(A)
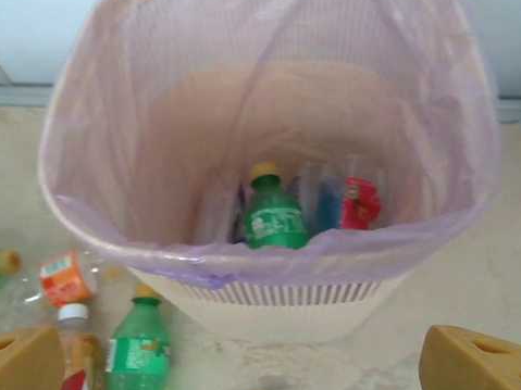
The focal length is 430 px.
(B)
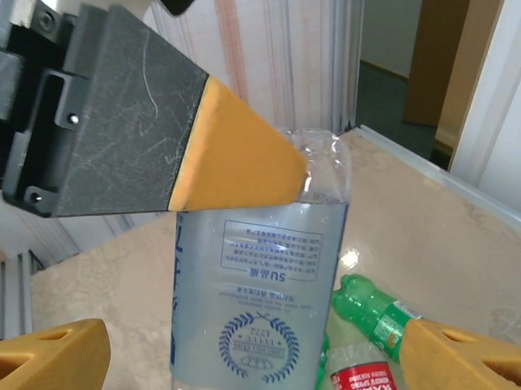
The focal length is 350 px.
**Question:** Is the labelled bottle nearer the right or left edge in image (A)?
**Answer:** left

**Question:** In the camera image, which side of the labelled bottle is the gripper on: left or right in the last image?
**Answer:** left

